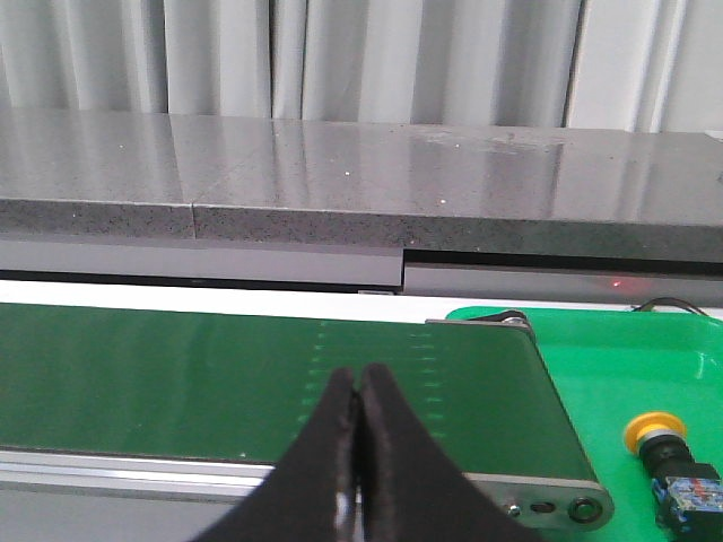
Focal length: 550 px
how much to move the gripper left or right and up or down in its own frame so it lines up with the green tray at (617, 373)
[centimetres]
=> 22 right, 19 down
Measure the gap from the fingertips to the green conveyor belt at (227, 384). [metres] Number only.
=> 0.24
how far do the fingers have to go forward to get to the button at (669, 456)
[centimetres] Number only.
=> 18
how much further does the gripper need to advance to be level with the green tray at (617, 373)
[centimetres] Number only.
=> 32
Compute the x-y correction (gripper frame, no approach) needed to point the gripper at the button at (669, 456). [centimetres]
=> 19 right, 17 down
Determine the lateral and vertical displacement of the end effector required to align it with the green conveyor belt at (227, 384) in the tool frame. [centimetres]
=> 8 left, 12 down
